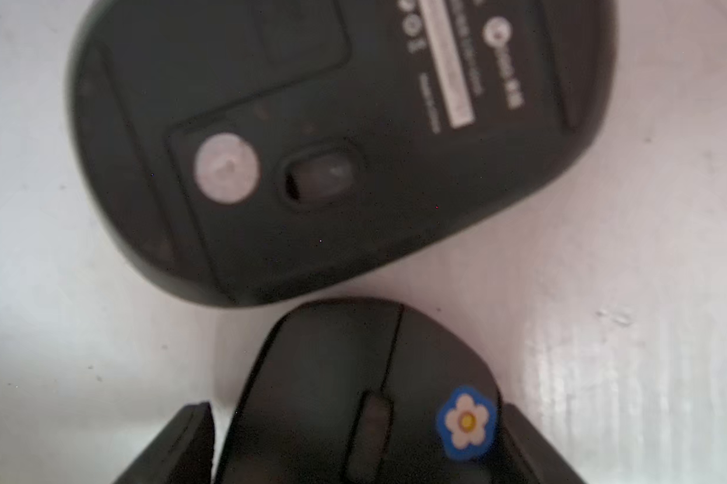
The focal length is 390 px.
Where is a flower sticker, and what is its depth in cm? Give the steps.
Location: (466, 416)
Edges: (445, 452), (488, 399)
Size in the image = √((488 - 445)² + (452 - 399)²) = 68 px
True size ≈ 1.4 cm
Distance = focal length · true size / size in the image = 390 · 1.4 / 68 = 8.0 cm
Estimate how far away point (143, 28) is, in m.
0.06
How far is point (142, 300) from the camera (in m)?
0.10
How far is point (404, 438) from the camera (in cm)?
8.0
